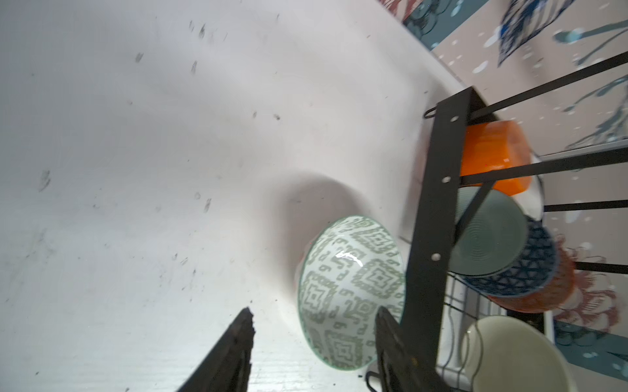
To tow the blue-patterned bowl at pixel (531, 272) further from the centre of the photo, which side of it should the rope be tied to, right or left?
right

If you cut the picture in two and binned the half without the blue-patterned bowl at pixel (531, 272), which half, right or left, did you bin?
left

